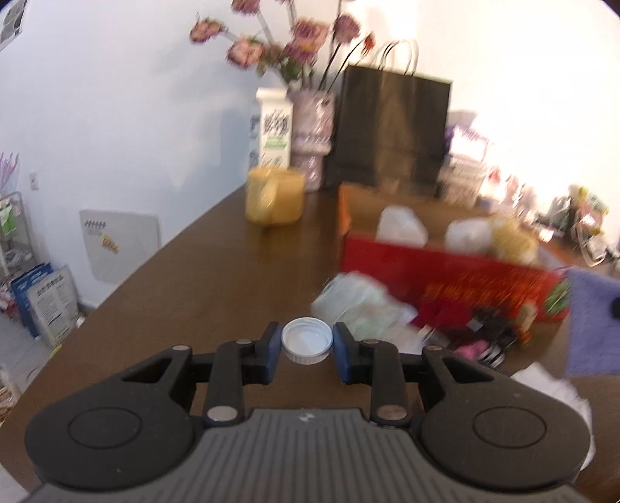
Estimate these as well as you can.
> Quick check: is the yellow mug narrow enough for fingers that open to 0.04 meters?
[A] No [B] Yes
[A] No
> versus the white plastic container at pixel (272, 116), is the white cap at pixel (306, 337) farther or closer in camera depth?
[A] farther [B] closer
[B] closer
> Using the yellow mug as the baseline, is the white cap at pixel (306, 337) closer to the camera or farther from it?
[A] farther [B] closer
[B] closer
